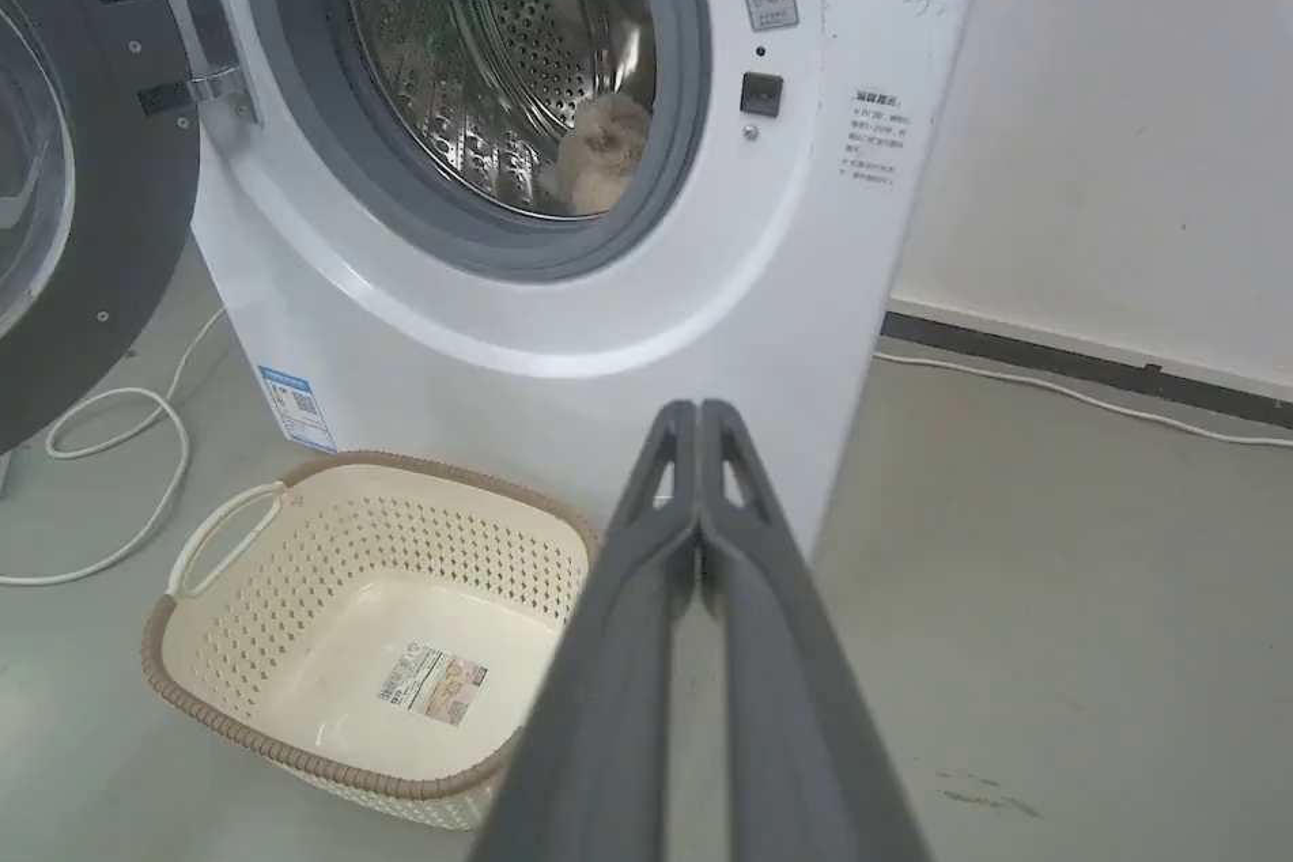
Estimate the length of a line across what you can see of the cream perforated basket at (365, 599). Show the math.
True size: about 25.6 cm
Edge pixels: (294, 773), (423, 460)
Apparent size = sqrt((423 - 294)^2 + (773 - 460)^2) = 339 px
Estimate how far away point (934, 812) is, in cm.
53.1
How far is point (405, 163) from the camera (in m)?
0.567
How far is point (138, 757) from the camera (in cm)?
53.4
